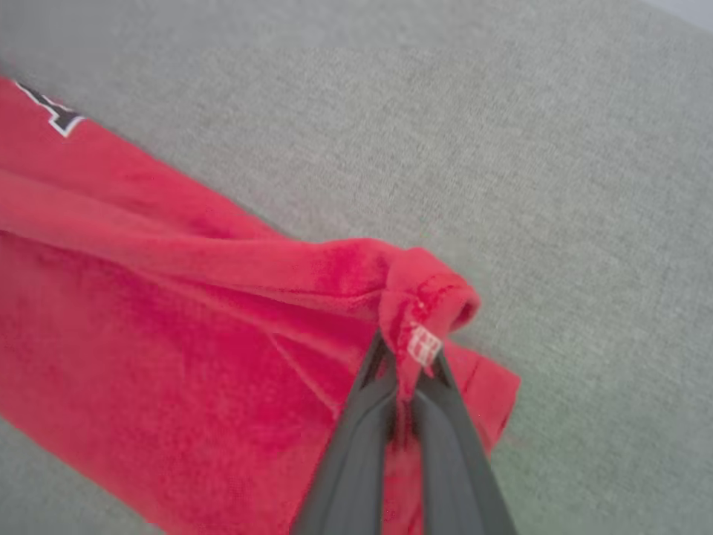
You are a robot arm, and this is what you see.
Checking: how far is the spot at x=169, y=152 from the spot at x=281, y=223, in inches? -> 2.8 inches
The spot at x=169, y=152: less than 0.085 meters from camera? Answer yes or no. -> no
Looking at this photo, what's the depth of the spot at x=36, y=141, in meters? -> 0.188 meters.
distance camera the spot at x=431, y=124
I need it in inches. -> It's about 7.4 inches away.
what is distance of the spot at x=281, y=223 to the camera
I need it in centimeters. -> The depth is 17.6 centimeters.
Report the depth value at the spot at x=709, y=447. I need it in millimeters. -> Around 135 millimeters.
